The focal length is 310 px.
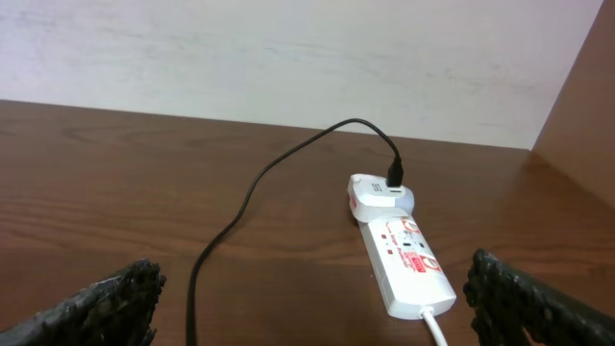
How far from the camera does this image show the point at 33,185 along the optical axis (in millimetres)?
373

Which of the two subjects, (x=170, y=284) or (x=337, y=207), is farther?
(x=337, y=207)

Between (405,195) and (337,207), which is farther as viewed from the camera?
(337,207)

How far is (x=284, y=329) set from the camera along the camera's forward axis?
0.255 meters

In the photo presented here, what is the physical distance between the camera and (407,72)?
0.585 metres

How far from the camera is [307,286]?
0.964 ft

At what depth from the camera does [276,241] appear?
34.1 centimetres

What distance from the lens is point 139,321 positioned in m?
0.082

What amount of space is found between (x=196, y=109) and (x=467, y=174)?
505 mm

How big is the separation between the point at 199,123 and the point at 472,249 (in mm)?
485

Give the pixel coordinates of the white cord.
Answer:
[434, 326]

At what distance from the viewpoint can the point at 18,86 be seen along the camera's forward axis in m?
0.548

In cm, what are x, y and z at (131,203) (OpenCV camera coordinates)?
(-20.5, 3.7, 36.6)

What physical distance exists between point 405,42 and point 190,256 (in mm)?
497

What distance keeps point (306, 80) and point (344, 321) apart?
0.434m

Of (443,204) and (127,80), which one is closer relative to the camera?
(443,204)

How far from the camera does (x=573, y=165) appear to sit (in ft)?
1.871

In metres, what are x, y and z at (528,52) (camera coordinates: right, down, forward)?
(0.419, -0.224, 0.579)
